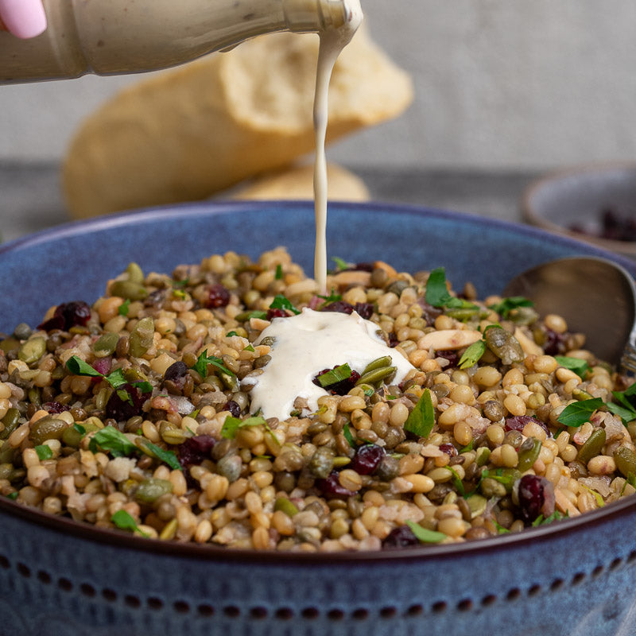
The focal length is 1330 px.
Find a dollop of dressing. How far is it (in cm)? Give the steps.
Position in the image: (315, 356)
Edge pixels: (253, 386), (377, 331)
Size in pixels = √((377 - 253)² + (386 - 331)²) = 136 px
Physical size ≈ 3.9 cm
Distance from the camera = focal length · physical size / size in pixels = 1330 · 3.9 / 136 = 38.1 cm
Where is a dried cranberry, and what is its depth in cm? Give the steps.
Position in the image: (67, 316)
Edge pixels: (37, 327), (90, 308)
Size in pixels = √((90 - 37)² + (327 - 308)²) = 56 px
Physical size ≈ 1.7 cm
Distance from the camera = focal length · physical size / size in pixels = 1330 · 1.7 / 56 = 40.4 cm
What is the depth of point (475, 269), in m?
0.48
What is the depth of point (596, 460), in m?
0.36
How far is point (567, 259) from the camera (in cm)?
45.2
